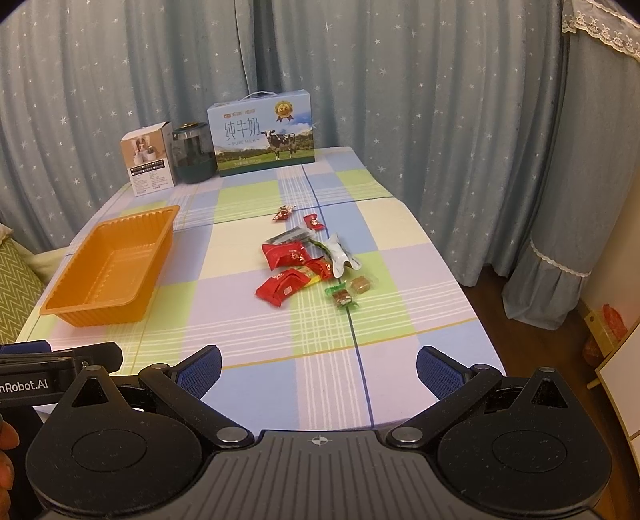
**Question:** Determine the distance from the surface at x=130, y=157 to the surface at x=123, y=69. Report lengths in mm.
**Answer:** 373 millimetres

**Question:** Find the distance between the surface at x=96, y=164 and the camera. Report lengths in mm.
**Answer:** 853 millimetres

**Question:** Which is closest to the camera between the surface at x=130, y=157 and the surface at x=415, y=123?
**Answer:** The surface at x=130, y=157

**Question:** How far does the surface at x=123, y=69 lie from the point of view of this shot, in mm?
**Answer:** 653 millimetres

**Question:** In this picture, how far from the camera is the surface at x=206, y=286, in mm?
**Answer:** 443 millimetres

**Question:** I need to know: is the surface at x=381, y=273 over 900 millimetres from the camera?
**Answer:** No

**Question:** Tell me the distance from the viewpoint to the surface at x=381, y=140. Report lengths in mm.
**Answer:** 982 millimetres

